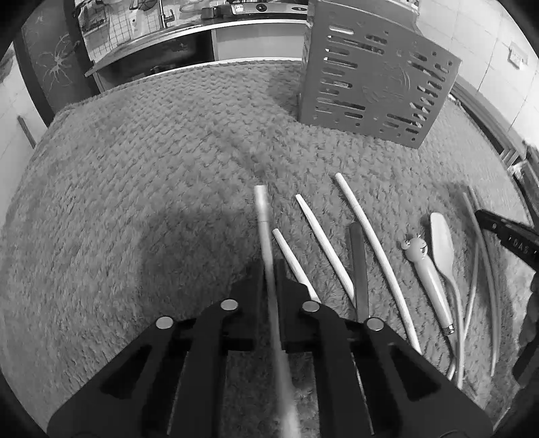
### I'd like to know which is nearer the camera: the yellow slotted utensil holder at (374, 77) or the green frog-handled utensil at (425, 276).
green frog-handled utensil

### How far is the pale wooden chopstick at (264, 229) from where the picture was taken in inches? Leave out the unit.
5

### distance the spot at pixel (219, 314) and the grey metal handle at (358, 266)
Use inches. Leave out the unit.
4

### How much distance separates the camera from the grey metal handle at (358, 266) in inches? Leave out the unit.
5

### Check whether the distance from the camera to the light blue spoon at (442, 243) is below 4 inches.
No

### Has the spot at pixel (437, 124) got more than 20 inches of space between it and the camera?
No

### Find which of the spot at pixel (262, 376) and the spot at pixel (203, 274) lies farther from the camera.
spot at pixel (203, 274)

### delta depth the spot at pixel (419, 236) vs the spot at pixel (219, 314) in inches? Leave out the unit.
2

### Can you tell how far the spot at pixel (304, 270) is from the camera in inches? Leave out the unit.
5

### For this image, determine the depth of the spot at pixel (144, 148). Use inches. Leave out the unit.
7

